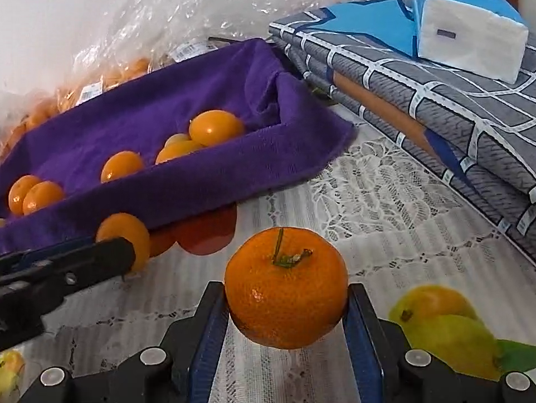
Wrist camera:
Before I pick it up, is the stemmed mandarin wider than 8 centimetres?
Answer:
no
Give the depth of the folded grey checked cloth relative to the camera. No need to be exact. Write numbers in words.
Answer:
fifteen centimetres
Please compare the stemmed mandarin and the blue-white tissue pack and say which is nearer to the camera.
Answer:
the stemmed mandarin
